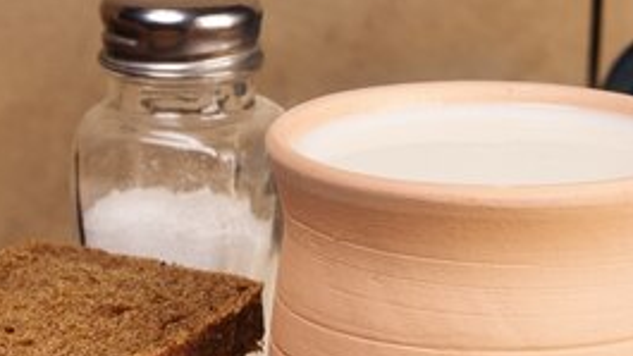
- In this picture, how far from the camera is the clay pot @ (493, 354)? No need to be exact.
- Around 717 mm.
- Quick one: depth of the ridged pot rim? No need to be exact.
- Around 704 mm.
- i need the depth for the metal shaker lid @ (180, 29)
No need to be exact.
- Around 873 mm.
